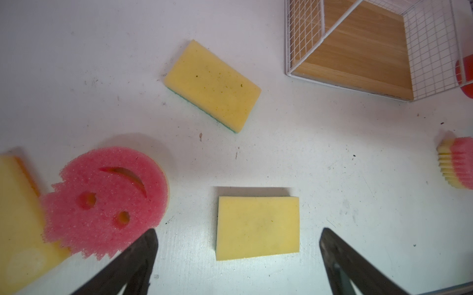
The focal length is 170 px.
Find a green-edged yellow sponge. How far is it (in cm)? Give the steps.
Position in the image: (201, 78)
Opposite edges: (177, 61), (250, 111)
Size in the image = sqrt((250 - 177)^2 + (111 - 61)^2) = 88 px
Real size: about 11.3 cm
Distance from the camera = focal length * real size / size in the image = 170 * 11.3 / 88 = 21.8 cm
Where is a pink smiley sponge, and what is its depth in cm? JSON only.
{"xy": [107, 202], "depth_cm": 15.9}
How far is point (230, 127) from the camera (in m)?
0.228
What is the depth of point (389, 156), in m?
0.317
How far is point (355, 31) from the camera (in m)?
0.322
